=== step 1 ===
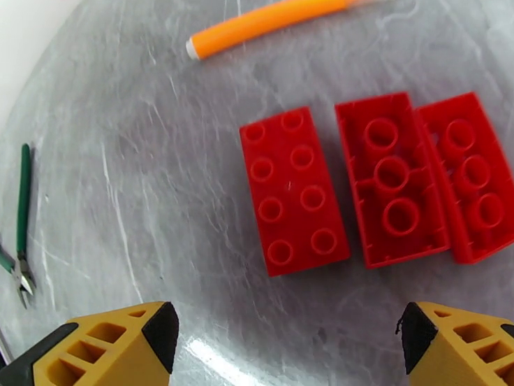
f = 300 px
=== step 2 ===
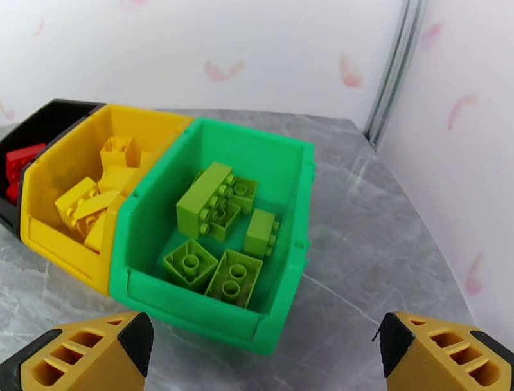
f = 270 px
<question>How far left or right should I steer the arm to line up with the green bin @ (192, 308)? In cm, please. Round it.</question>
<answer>Roughly 5 centimetres left.</answer>
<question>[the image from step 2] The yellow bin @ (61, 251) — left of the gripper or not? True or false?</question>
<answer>true</answer>
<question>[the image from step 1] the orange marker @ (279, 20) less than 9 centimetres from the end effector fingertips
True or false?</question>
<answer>false</answer>
